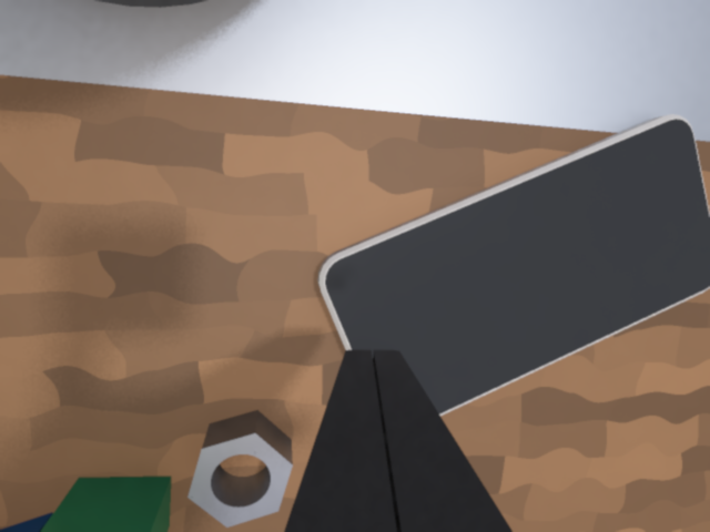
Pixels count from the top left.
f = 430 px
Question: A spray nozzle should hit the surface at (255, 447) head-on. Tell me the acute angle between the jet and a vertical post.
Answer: 0°

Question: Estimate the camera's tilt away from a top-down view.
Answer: 14°

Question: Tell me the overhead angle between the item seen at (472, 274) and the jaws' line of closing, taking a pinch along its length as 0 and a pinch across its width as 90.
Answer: 23°

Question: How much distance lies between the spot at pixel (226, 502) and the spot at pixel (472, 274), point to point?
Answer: 12cm

